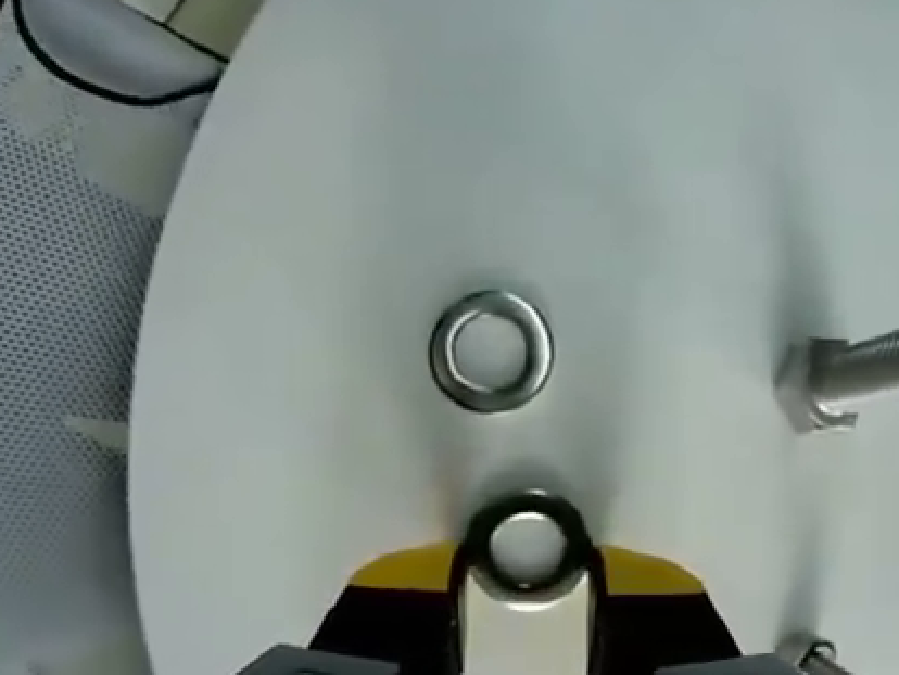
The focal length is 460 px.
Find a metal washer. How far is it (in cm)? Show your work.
Pixel: (504, 307)
Edge pixels: (431, 351), (552, 351)
Apparent span = 552 - 431 = 121 px
Real span: about 3.5 cm
Distance from the camera = focal length * real span / apparent span = 460 * 3.5 / 121 = 13.3 cm
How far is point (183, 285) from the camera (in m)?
0.139
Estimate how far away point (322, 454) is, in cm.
12.7
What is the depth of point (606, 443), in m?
0.127
